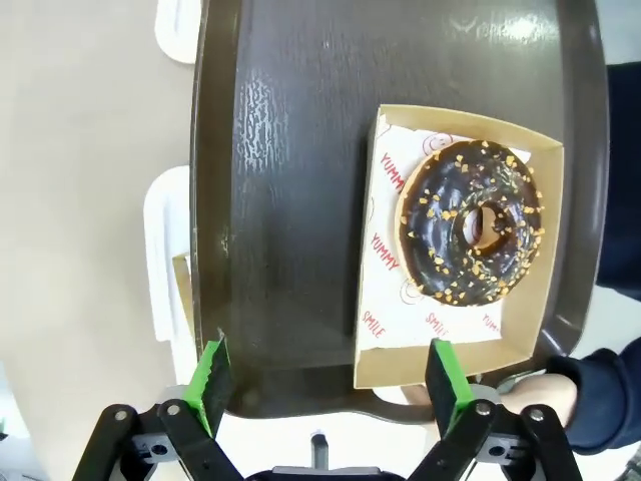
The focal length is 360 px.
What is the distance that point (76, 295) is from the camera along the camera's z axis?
1.137 feet

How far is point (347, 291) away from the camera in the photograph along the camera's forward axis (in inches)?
8.24

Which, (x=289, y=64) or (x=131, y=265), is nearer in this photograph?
(x=289, y=64)

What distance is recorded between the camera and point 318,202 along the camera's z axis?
19.5cm

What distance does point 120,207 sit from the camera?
1.125 ft

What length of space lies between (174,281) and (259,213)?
0.698 ft

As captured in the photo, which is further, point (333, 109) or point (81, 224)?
point (81, 224)

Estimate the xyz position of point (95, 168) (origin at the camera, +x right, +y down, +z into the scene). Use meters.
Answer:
(-0.239, -0.085, 0.328)

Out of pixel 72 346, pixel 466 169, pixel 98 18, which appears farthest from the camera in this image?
pixel 72 346

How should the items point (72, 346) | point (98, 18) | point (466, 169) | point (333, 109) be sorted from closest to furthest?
1. point (466, 169)
2. point (333, 109)
3. point (98, 18)
4. point (72, 346)

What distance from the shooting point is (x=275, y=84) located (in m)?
0.177

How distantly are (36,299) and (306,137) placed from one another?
38.0 cm

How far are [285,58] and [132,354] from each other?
0.363 m

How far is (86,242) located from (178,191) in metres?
0.126

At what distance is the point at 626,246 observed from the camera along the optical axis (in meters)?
0.375

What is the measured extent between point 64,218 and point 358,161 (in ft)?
1.083

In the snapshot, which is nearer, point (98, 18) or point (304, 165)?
point (304, 165)

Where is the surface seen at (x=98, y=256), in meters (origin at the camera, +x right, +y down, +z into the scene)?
(-0.243, 0.008, 0.346)

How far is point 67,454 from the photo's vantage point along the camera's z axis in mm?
375

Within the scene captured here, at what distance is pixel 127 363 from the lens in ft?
1.232

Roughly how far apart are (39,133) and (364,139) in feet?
1.180

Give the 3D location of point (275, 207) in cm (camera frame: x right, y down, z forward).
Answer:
(-2.4, -2.2, 19.0)

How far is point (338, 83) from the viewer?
7.23 inches
